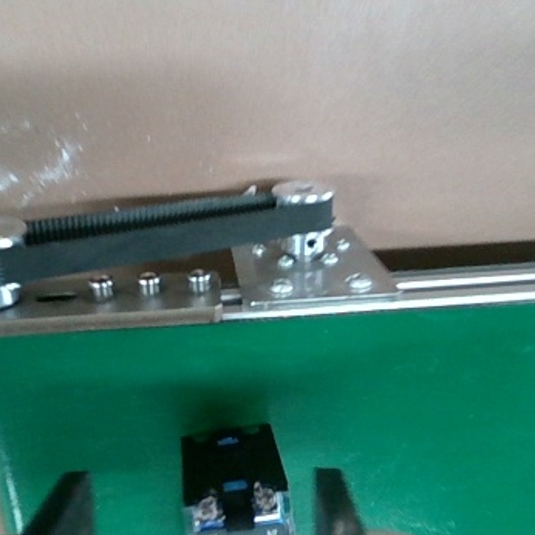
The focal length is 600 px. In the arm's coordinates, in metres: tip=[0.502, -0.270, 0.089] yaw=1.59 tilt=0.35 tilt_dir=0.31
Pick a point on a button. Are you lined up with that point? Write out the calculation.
Button: at (234, 480)
Going straight down, the gripper lands at: (203, 495)
Gap right in the image: about 0.009 m
Gap up in the image: about -0.001 m
Image right, in the arm's axes = (cos(yaw), sin(yaw)) = (cos(1.59), sin(1.59)) = (-0.019, 1.000)
Image up, in the arm's axes = (-sin(yaw), cos(yaw)) = (-1.000, -0.019)
Move = gap right * image right + gap up * image up = 0.009 * (-0.019, 1.000) + (-0.001) * (-1.000, -0.019) = (0.001, 0.009) m
Goal = tip + move = (0.502, -0.270) + (0.001, 0.009) = (0.503, -0.261) m
Length of the move = sqrt(0.001^2 + 0.009^2) = 0.009 m
Lined up (within 0.02 m)? 0.009 < 0.02, so yes
